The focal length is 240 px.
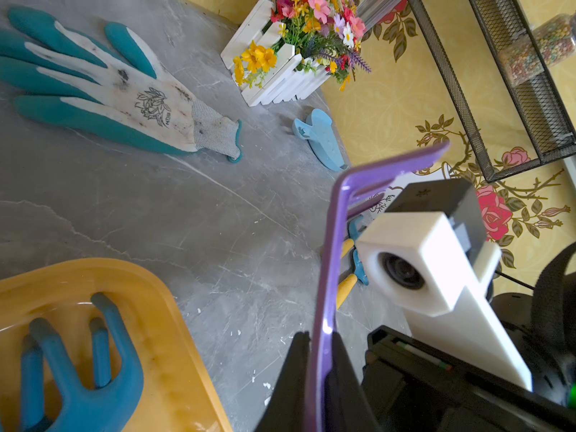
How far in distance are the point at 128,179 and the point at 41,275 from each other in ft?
0.416

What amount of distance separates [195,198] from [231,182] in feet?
0.192

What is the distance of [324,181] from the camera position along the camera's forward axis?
516 millimetres

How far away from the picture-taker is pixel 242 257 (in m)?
0.316

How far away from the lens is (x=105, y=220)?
0.766ft

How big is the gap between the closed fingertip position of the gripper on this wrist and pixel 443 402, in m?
0.061

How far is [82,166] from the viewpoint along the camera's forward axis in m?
0.234

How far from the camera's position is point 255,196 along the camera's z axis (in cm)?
36.4

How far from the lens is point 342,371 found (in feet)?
0.230

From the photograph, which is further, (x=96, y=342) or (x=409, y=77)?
(x=409, y=77)

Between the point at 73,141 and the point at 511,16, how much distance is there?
0.658 m

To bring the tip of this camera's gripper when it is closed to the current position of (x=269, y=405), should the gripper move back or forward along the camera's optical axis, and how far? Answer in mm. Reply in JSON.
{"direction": "back", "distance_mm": 31}

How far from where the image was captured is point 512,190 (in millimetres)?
483

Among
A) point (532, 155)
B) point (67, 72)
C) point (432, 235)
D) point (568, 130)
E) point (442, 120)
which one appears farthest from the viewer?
point (442, 120)

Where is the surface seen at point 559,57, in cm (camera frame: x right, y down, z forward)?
(42.7, -23.4, 32.8)

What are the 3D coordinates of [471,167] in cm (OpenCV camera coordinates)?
(43.3, -10.6, 52.2)

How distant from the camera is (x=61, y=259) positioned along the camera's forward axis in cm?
20.7

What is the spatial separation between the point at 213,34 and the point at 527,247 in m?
0.752

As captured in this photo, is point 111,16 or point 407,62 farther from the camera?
point 407,62

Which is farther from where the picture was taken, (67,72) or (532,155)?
(532,155)

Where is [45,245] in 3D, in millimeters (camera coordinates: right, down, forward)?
(-181, 20, 204)

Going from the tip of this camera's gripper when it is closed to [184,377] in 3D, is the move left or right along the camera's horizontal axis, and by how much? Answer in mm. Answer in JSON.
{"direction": "left", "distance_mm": 89}

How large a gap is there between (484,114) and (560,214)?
247mm

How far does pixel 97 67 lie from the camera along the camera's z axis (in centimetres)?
24.5

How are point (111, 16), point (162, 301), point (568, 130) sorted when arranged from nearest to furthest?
point (162, 301)
point (111, 16)
point (568, 130)

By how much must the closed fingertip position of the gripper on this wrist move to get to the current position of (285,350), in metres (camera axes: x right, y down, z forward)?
(-0.011, 0.113, 0.220)

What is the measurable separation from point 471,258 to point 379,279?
3.7cm
